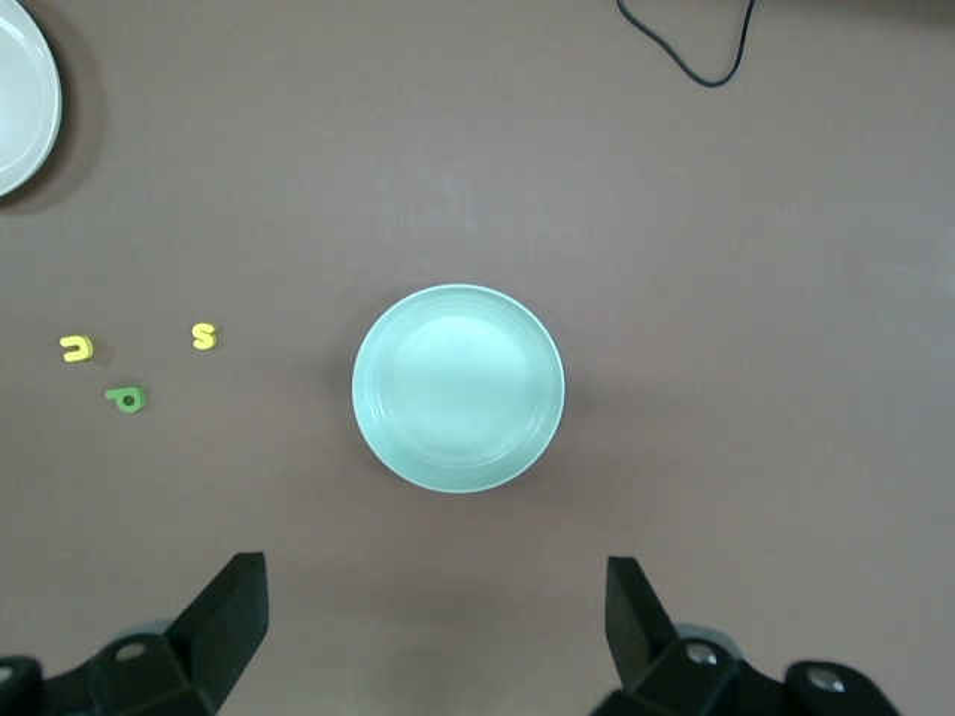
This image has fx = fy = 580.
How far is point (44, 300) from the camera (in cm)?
54.7
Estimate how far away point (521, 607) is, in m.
0.599
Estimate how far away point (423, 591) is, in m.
0.594
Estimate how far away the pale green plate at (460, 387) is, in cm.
54.5
